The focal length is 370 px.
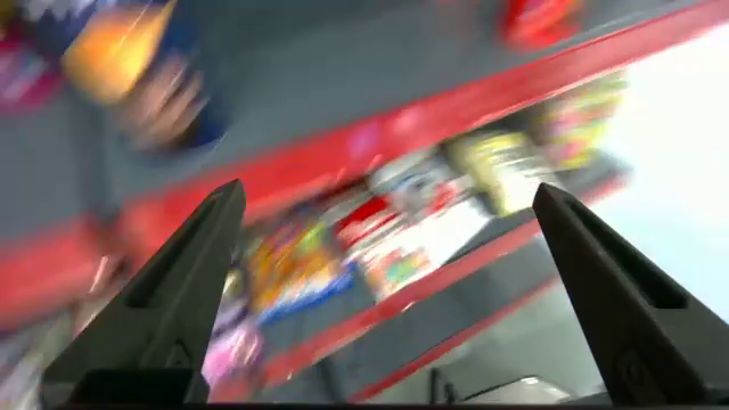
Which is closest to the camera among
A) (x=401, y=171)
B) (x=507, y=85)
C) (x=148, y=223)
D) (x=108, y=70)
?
(x=108, y=70)

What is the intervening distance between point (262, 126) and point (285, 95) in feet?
0.14

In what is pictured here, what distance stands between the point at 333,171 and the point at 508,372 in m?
1.02

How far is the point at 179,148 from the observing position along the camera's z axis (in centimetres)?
24.7

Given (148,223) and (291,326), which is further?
(291,326)

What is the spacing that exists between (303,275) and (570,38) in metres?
0.49

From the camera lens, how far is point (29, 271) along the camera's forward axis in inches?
9.00

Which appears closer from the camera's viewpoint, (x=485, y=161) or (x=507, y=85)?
(x=507, y=85)

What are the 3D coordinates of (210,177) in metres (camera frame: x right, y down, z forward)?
(-0.103, -0.025, 0.249)

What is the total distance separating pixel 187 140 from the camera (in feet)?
0.81

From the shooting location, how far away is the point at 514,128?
86.5cm

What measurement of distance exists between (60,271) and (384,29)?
0.33m

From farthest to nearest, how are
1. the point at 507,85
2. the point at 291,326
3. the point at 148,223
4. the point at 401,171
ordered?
the point at 401,171
the point at 291,326
the point at 507,85
the point at 148,223

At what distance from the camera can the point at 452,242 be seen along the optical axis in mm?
687

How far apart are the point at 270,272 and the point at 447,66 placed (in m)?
0.44

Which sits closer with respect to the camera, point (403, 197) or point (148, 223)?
point (148, 223)

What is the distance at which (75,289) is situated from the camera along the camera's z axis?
9.68 inches

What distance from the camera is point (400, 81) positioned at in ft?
1.01

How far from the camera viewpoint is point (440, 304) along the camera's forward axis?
3.460 ft

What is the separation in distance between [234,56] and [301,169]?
0.484ft

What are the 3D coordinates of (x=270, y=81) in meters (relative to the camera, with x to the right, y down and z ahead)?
(-0.078, -0.112, 0.312)

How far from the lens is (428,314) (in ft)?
3.40

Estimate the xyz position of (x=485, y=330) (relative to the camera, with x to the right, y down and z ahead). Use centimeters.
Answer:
(37.1, 35.3, 112.0)
